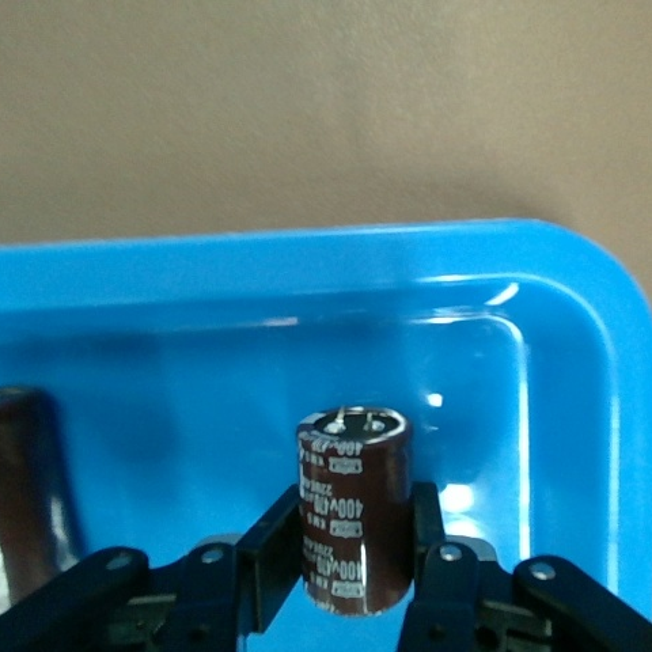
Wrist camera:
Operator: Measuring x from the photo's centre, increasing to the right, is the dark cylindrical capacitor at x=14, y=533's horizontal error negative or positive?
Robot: negative
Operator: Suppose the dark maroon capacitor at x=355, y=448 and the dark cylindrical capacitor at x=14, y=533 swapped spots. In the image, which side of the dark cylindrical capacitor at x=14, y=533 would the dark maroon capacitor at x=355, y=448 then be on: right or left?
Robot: left
